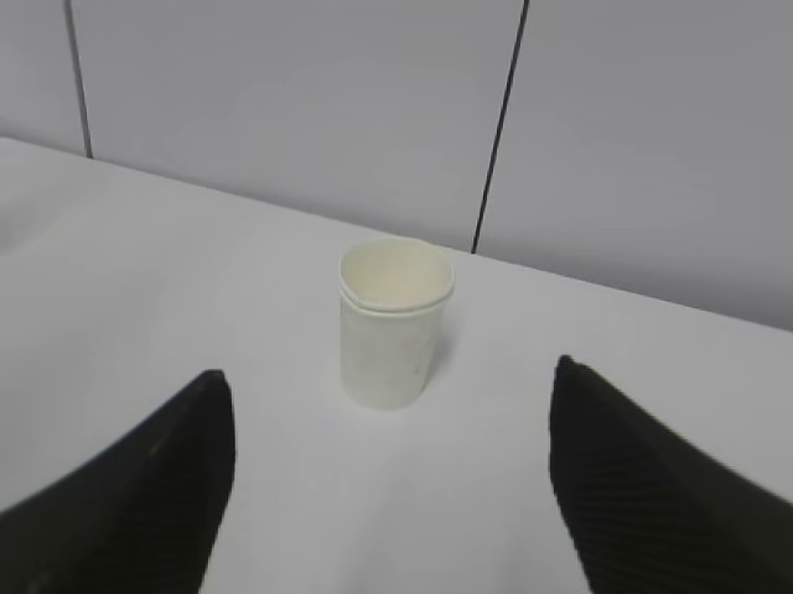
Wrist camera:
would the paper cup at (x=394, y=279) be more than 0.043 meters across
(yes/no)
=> yes
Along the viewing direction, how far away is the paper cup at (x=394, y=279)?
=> 0.388 meters
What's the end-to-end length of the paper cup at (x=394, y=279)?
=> 0.106 meters
